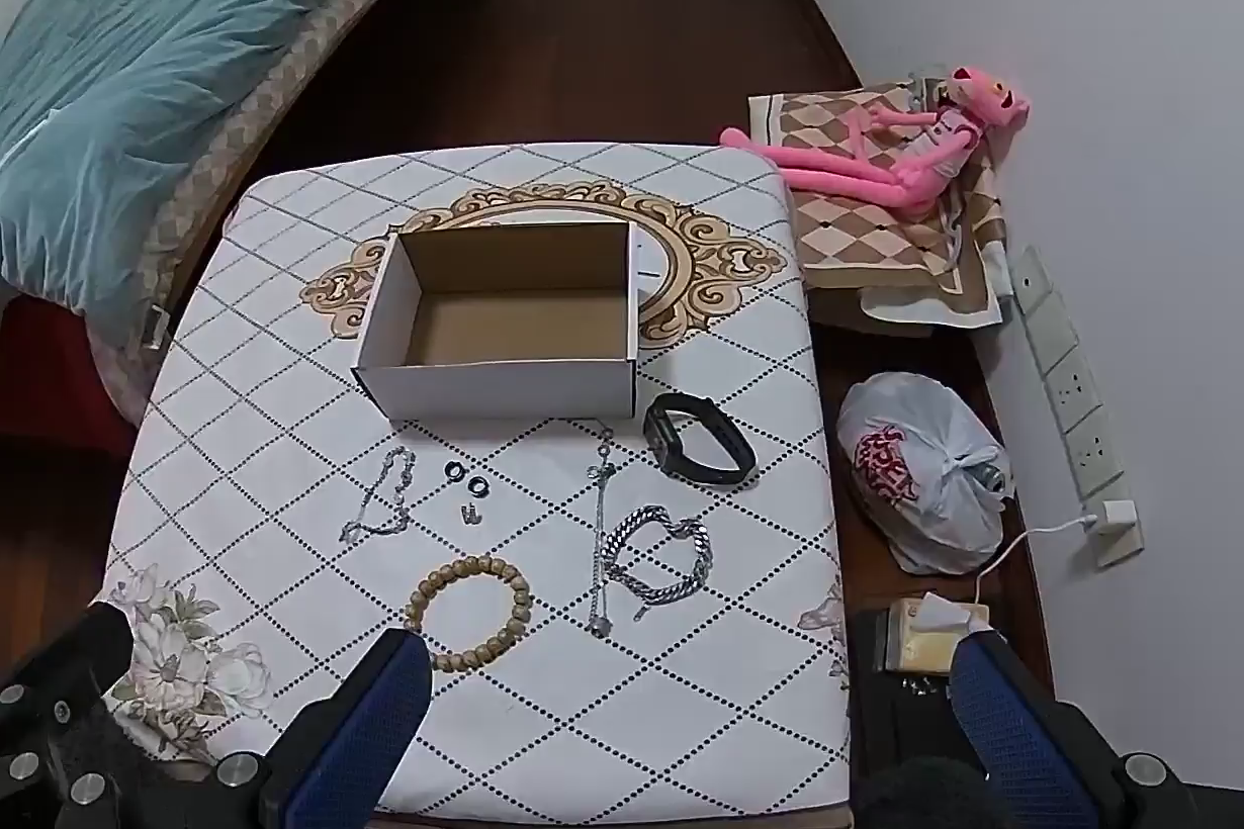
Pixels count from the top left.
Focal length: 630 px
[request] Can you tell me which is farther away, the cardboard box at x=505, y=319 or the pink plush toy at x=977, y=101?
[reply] The pink plush toy
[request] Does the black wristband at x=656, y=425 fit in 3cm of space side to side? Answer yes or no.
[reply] No
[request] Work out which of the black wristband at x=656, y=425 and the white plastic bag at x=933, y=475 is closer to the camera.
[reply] The black wristband
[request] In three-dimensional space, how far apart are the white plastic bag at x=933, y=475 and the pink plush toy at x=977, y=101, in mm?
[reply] 545mm
